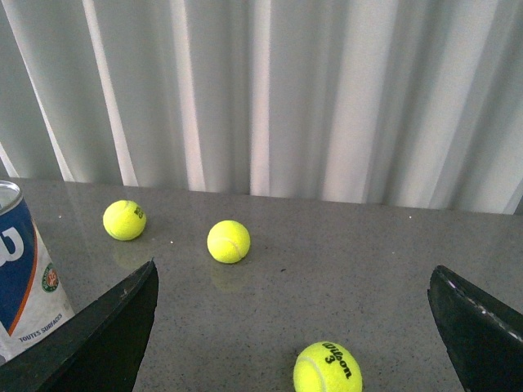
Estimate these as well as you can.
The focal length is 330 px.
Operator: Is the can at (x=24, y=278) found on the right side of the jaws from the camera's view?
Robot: no
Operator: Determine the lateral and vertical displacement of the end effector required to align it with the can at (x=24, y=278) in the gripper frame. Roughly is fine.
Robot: It's 8 in left and 5 in down in the gripper's frame.
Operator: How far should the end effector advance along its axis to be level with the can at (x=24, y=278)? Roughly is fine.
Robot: 5 in from the fingertips.
